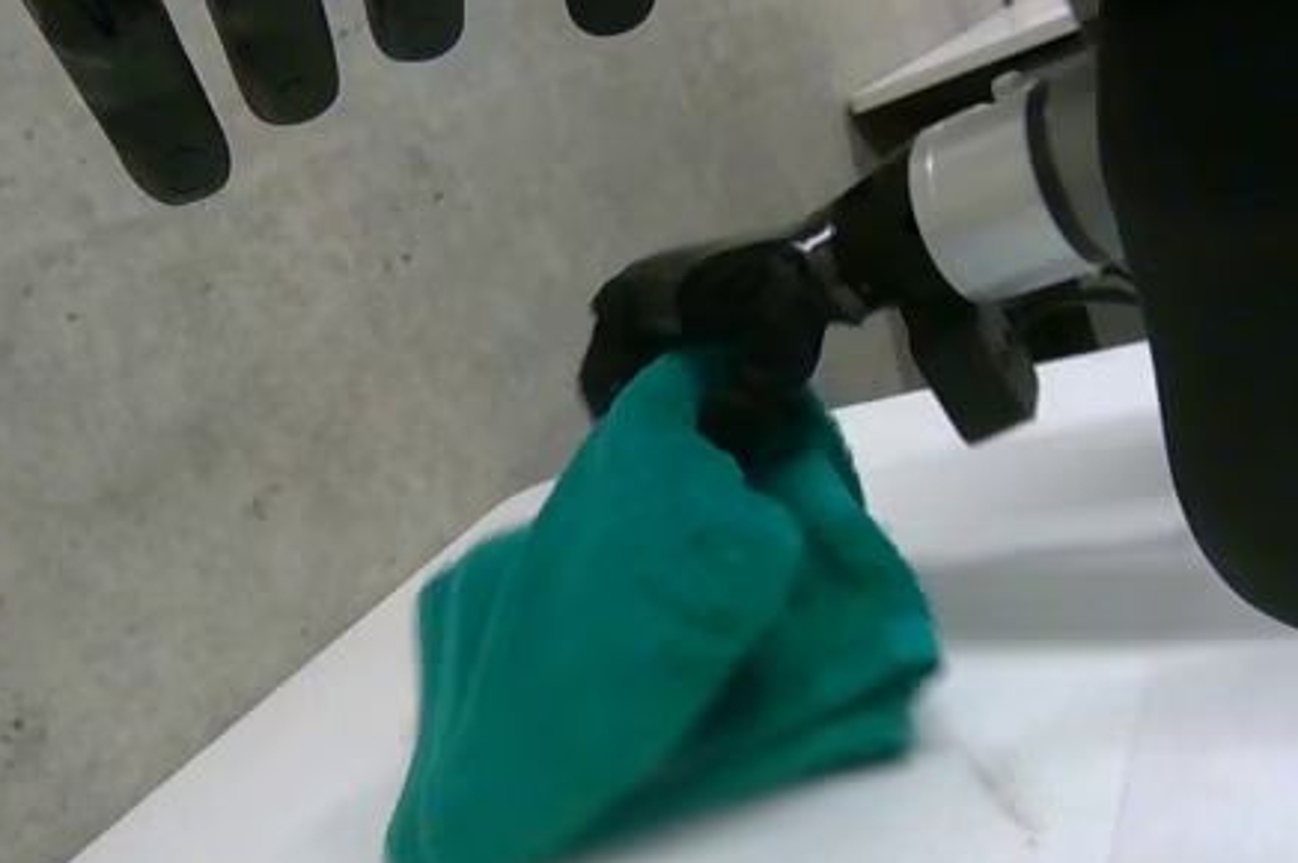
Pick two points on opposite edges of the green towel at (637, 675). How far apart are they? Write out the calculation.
Actual size ≈ 13.5 cm
Edge pixels: (569, 469), (684, 814)
Size in pixels = √((684 - 569)² + (814 - 469)²) = 364 px
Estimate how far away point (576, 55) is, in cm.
116.2
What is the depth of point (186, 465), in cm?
73.0
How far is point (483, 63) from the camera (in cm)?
104.2
